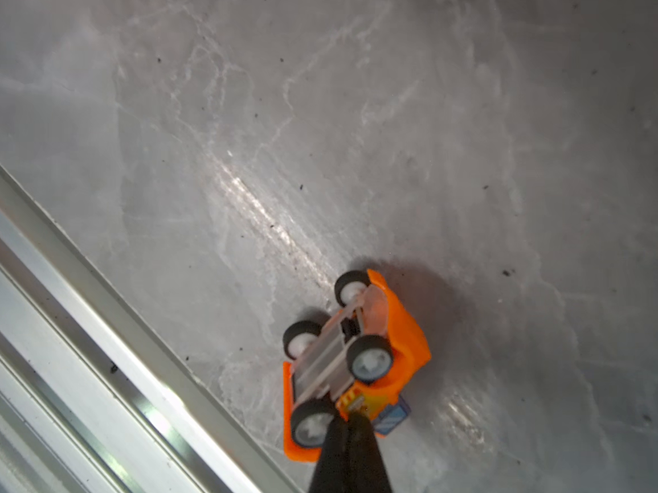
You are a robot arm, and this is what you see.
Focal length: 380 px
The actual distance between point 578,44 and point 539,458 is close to 0.111 m.
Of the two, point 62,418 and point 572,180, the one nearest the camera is point 572,180.
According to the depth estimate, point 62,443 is 0.164 m from the camera.
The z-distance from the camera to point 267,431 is 0.138 m.
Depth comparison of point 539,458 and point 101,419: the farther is point 101,419.
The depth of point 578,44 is 0.093 m.
